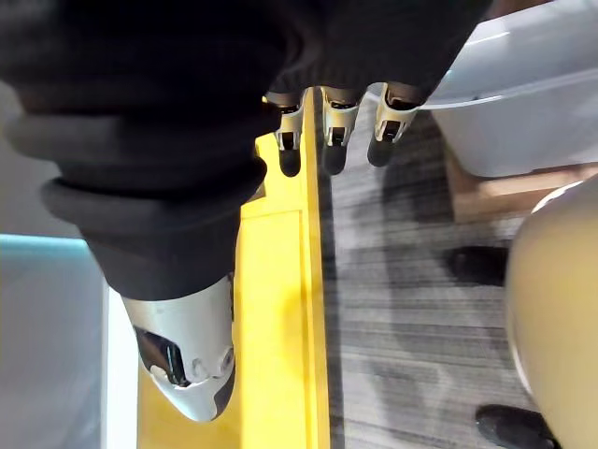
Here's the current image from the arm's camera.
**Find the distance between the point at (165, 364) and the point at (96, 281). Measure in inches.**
39.8 in

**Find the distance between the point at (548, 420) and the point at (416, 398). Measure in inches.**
17.5 in

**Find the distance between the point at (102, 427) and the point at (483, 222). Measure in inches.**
46.5 in

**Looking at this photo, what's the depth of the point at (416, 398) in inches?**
21.5 in

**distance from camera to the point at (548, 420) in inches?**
6.4 in

